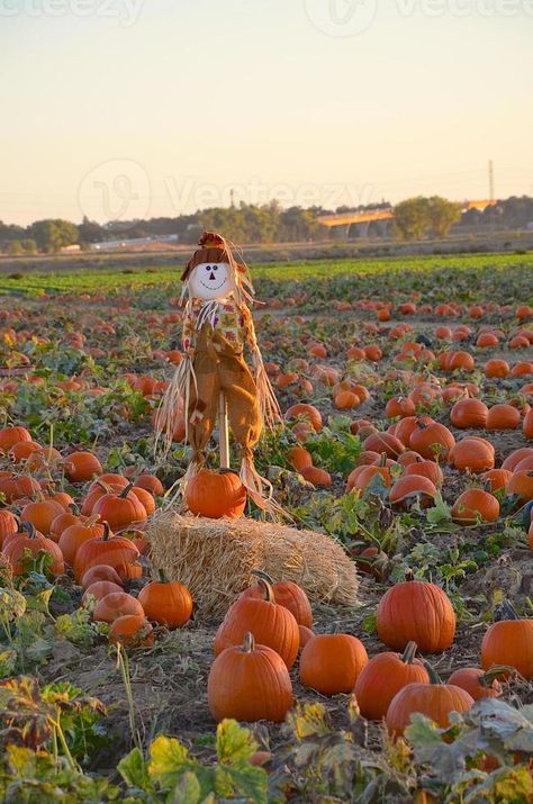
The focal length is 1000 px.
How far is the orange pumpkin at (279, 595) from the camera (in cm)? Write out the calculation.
Opposite edges: (242, 591), (312, 624)
Actual span ≈ 30.2 cm
Span in pixels = sqrt((312 - 242)^2 + (624 - 591)^2) = 77 px
Distance from the camera = focal length * actual span / span in pixels = 1000 * 30.2 / 77 = 392.2 cm
